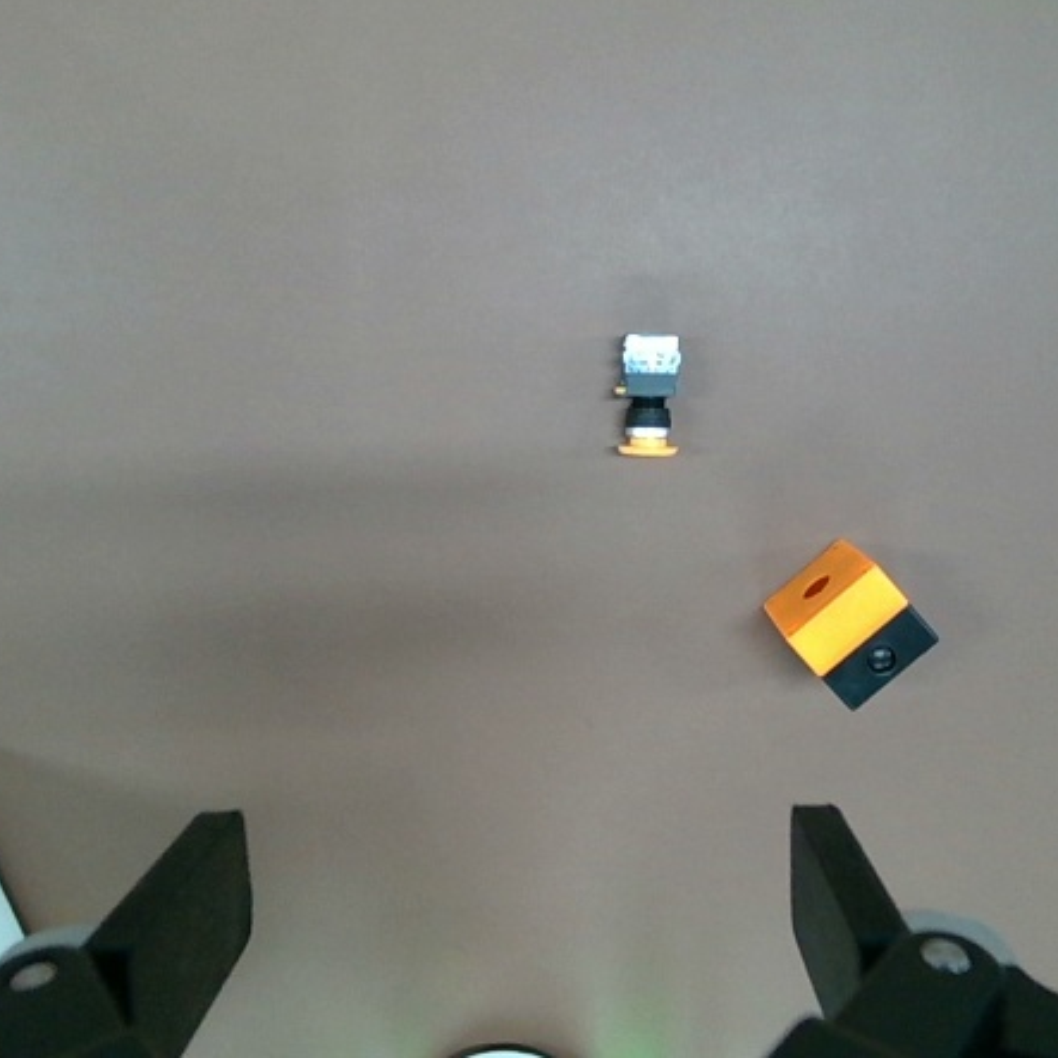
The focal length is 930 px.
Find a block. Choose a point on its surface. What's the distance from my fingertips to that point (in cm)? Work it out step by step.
Where the fingertips would meet: at (520, 825), depth ~ 16.4 cm
Block: at (839, 614), depth ~ 56.2 cm
Ahead = object depth - fingertip depth = 56.2 - 16.4 = 39.8 cm
Right of the fingertips ~ 16.8 cm
Down from the fingertips ~ 1.7 cm
Straight-line distance = sqrt(ahead**2 + right**2 + down**2) = sqrt(39.8**2 + 16.8**2 + 1.7**2) = 43.2 cm
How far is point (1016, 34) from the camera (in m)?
0.576
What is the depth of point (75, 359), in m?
0.601
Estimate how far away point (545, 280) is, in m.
0.598
